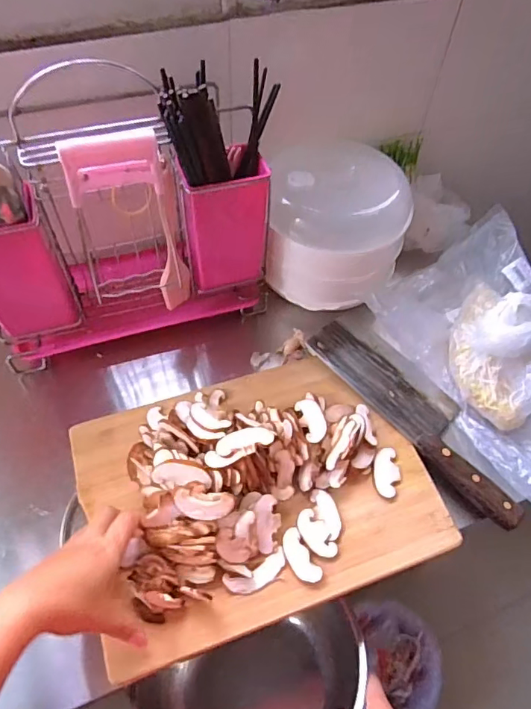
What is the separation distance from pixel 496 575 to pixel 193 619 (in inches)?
44.52

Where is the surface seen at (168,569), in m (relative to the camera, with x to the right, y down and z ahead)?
(-0.089, 0.196, 0.453)

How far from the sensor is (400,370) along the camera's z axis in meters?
0.623

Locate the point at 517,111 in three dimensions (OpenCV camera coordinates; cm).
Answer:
(60.3, -58.0, 118.1)

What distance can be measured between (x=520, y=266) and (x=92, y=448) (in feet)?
1.971

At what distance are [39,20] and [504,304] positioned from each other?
57.0cm

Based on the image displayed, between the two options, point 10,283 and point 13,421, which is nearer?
point 10,283

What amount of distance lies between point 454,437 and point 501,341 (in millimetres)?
125

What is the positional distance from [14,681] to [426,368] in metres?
0.871

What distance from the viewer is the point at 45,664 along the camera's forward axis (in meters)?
0.896

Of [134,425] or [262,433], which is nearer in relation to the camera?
[262,433]

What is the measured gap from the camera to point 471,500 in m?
0.526

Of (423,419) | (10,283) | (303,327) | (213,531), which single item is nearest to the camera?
(213,531)

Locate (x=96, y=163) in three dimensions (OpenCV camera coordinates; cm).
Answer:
(-14.5, -16.4, 42.4)

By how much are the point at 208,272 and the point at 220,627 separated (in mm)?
430

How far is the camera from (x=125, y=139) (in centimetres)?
41.8

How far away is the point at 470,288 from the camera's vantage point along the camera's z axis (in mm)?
686

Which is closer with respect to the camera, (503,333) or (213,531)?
(213,531)

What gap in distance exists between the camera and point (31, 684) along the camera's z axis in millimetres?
873

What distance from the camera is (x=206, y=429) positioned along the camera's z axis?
1.649 feet

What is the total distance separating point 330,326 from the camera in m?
0.646

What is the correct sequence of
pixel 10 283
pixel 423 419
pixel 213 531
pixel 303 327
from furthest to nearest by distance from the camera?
1. pixel 303 327
2. pixel 423 419
3. pixel 10 283
4. pixel 213 531

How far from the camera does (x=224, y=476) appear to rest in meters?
0.476
